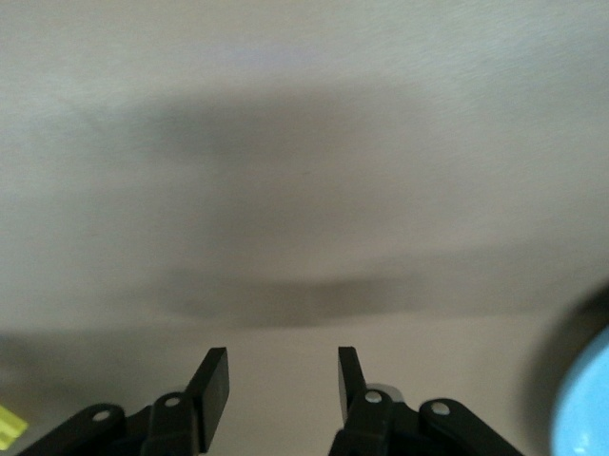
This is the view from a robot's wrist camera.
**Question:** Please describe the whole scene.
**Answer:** A black two-fingered gripper is open over a plain, pale surface marked by soft, blurry shadows. Part of a bright yellow object shows at the lower left, and part of a light blue object with a curved edge shows at the lower right. Nothing is between the gripper's fingers.

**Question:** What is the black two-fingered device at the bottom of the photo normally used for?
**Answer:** It is a gripper, used for grasping and holding objects.

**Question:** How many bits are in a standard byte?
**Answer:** Eight bits

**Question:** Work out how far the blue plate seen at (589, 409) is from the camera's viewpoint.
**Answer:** 19.8 cm

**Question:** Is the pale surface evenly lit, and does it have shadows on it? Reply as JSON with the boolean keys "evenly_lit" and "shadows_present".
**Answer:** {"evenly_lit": false, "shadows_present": true}

